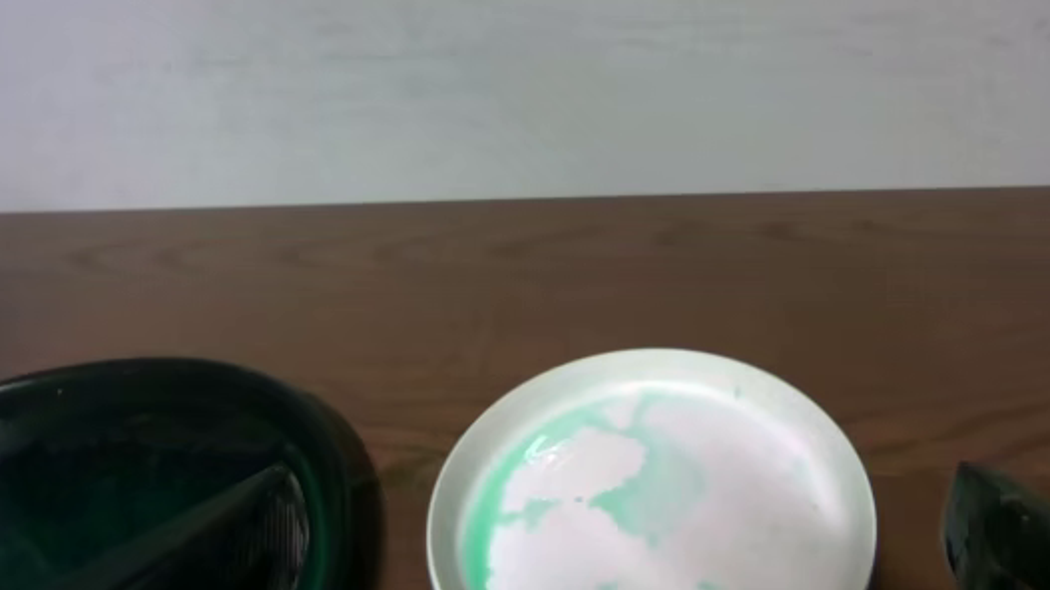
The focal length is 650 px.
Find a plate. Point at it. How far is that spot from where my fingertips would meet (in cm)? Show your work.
Where the fingertips would meet: pixel (610, 522), depth ≈ 9.5 cm
Plate: pixel (650, 515), depth ≈ 28.8 cm
Forward = object depth − fingertip depth = 28.8 − 9.5 = 19.3 cm
Right of the fingertips ≈ 1.7 cm
Down from the fingertips ≈ 6.8 cm
Straight-line distance = √(forward² + right² + down²) = √(19.3² + 1.7² + 6.8²) = 20.5 cm
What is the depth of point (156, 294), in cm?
50.9
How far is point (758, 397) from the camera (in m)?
0.326
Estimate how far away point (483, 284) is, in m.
0.495
